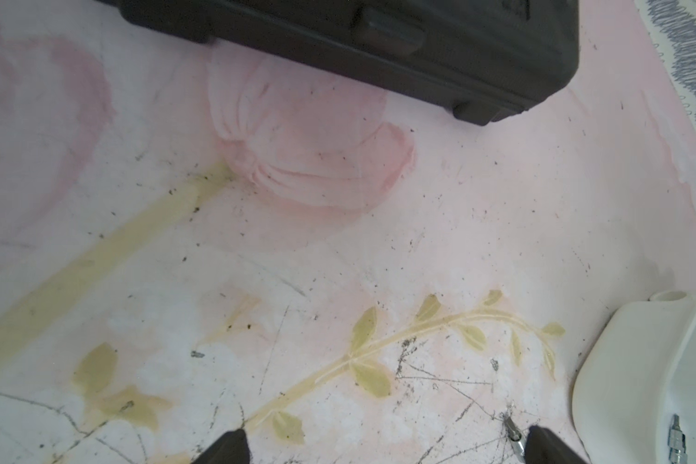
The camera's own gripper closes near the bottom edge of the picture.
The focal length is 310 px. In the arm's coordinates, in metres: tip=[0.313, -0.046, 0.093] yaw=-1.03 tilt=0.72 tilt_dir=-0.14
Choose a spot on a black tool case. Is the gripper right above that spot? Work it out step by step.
Black tool case: at (480, 56)
Where the gripper would land: (315, 386)
Offset right in the picture ≈ 0.059 m
Offset up in the picture ≈ 0.148 m
Picture right, in the arm's axes = (cos(yaw), sin(yaw)) = (cos(-1.03), sin(-1.03)) = (0.515, -0.857)
Picture up, in the arm's axes = (-sin(yaw), cos(yaw)) = (0.857, 0.515)
Move = offset right × picture right + offset up × picture up = 0.059 × (0.515, -0.857) + 0.148 × (0.857, 0.515) = (0.157, 0.026) m
Target = tip + move = (0.313, -0.046) + (0.157, 0.026) = (0.470, -0.020) m
Distance to move = √(0.157² + 0.026²) = 0.159 m
Lined up (within 0.02 m)? 0.159 ≥ 0.02, so no
